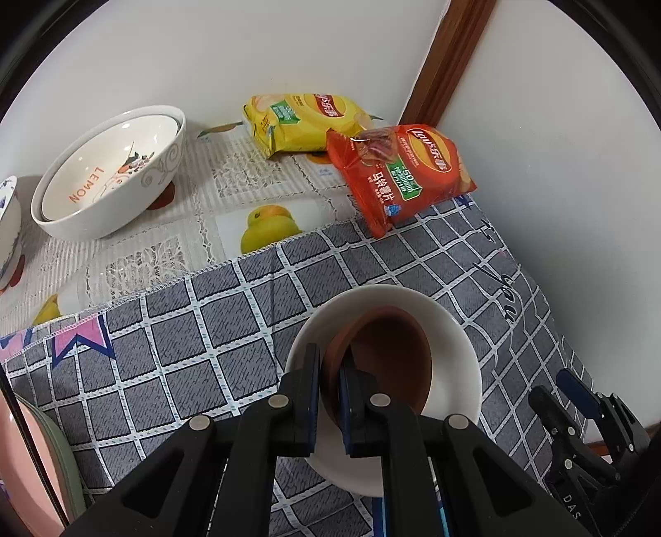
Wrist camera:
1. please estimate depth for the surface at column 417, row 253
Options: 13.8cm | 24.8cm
24.8cm
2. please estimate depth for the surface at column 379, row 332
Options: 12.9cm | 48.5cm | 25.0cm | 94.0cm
12.9cm
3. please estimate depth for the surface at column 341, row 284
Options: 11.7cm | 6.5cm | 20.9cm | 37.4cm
20.9cm
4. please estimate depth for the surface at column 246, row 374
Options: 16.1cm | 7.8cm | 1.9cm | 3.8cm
16.1cm
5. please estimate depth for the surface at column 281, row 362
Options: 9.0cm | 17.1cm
17.1cm
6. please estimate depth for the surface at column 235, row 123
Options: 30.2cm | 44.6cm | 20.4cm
30.2cm
